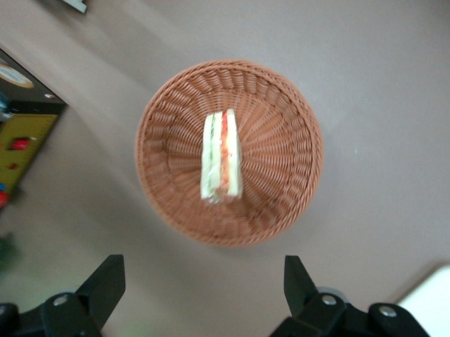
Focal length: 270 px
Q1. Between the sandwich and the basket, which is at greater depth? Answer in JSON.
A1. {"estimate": "basket"}

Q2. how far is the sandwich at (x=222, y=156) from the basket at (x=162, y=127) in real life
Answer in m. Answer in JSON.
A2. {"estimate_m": 0.136}

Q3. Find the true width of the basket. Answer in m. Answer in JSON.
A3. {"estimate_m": 0.290}

